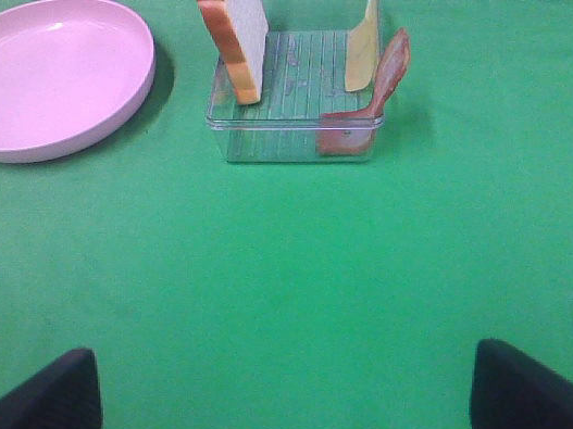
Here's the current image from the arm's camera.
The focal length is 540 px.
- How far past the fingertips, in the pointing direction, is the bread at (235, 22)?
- 13.8 inches.
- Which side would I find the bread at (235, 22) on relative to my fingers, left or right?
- Left.
